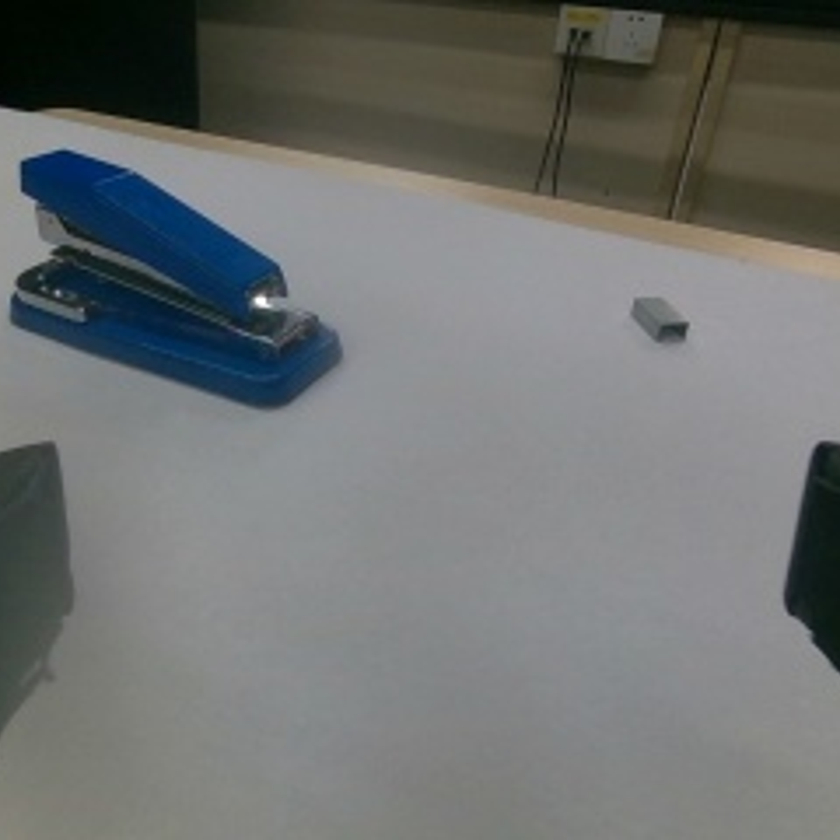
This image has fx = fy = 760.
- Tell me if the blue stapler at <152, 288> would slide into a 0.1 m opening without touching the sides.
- Yes.
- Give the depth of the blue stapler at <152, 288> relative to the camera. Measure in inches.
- ~11.0 in.
